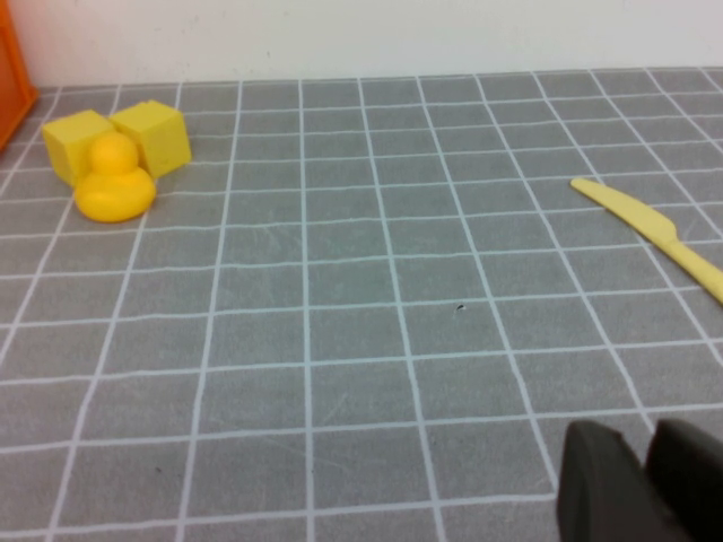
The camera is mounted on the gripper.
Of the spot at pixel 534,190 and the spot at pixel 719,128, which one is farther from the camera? the spot at pixel 719,128
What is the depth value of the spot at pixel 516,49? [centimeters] roughly 61 centimetres
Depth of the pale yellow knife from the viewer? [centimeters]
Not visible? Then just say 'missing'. roughly 43 centimetres
